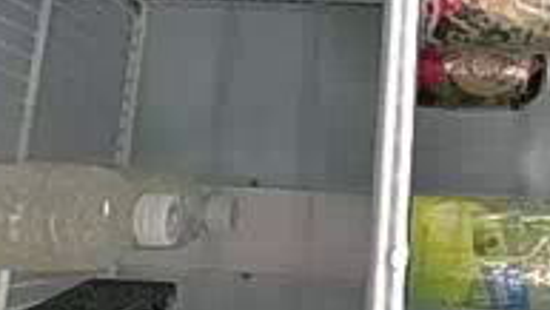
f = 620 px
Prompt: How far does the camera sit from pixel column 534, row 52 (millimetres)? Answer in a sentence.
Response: The z-distance from the camera to pixel column 534, row 52 is 311 mm.

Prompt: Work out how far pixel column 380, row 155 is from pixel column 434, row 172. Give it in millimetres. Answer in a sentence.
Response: Pixel column 434, row 172 lies at a distance from pixel column 380, row 155 of about 360 mm.

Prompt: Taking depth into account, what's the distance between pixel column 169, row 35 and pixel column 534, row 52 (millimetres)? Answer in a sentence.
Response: The actual distance between pixel column 169, row 35 and pixel column 534, row 52 is close to 439 mm.

